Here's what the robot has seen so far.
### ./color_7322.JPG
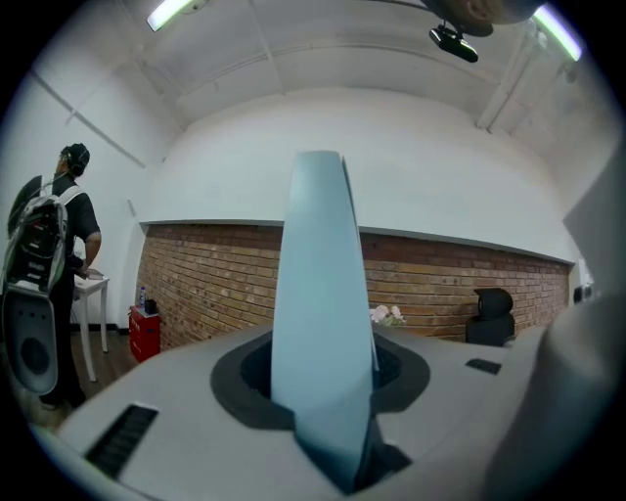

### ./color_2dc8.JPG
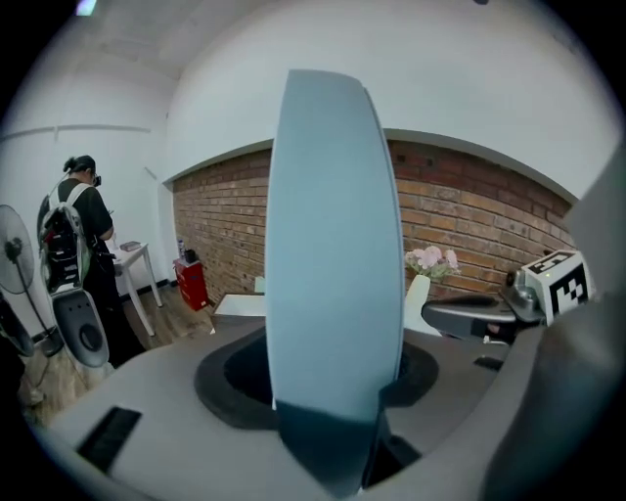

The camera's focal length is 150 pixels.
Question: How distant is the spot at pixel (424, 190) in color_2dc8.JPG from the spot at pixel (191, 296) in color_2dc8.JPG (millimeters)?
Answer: 2050 mm

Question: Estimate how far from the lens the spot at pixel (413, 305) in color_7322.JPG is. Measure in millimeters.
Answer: 692 mm

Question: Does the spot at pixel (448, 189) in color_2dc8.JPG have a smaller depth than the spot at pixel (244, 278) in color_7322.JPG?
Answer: yes

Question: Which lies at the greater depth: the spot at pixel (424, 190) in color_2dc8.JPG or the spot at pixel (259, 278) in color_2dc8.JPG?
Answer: the spot at pixel (259, 278) in color_2dc8.JPG

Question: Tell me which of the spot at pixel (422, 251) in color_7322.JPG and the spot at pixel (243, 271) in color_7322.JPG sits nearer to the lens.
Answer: the spot at pixel (422, 251) in color_7322.JPG

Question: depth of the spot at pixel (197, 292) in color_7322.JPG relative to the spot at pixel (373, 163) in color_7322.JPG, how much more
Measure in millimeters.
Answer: 119 mm

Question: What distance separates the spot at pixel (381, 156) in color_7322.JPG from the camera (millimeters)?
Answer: 796 mm

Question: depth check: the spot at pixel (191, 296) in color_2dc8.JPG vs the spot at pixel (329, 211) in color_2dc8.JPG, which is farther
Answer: the spot at pixel (191, 296) in color_2dc8.JPG

